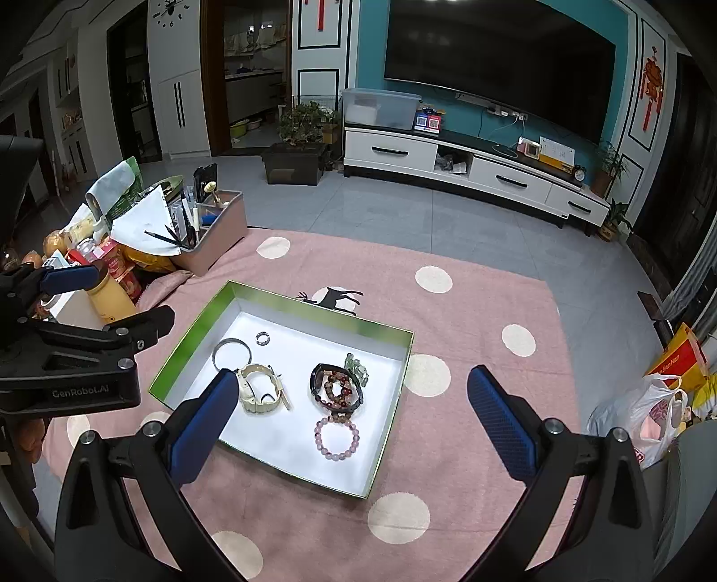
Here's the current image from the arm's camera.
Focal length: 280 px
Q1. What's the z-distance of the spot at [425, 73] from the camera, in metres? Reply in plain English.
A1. The spot at [425, 73] appears at a camera distance of 1.353 metres.

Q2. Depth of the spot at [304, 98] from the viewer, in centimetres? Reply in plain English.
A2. From where the picture was taken, the spot at [304, 98] is about 169.0 centimetres away.

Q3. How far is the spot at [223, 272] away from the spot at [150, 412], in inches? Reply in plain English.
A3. The distance separating the spot at [223, 272] and the spot at [150, 412] is roughly 11.7 inches.

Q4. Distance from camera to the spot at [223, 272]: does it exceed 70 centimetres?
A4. no

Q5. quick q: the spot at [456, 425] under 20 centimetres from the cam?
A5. no

